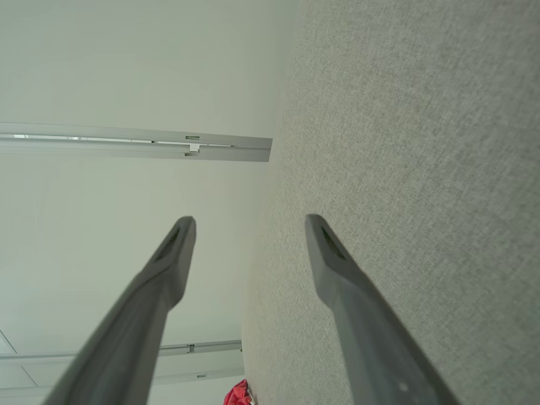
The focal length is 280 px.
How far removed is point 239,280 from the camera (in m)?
1.068

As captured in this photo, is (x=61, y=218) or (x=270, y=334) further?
(x=61, y=218)

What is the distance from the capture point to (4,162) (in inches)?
23.91

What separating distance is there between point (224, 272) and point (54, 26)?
0.857 m

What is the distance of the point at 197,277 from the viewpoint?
39.21 inches

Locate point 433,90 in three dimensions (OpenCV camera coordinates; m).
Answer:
(0.080, -0.055, 0.143)

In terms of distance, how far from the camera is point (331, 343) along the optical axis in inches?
9.21

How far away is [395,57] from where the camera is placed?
0.546 feet

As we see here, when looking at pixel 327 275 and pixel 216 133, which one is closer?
pixel 327 275

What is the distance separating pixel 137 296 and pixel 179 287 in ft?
0.050

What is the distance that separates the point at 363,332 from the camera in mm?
69

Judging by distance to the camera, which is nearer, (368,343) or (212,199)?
(368,343)

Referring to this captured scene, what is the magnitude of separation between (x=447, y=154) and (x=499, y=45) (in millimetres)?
46

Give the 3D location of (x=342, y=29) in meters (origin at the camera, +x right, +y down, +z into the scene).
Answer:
(0.056, -0.135, 0.220)

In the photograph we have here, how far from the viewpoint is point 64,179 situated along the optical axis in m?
0.673

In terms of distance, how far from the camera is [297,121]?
30.5 cm

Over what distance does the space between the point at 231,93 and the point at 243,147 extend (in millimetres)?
148
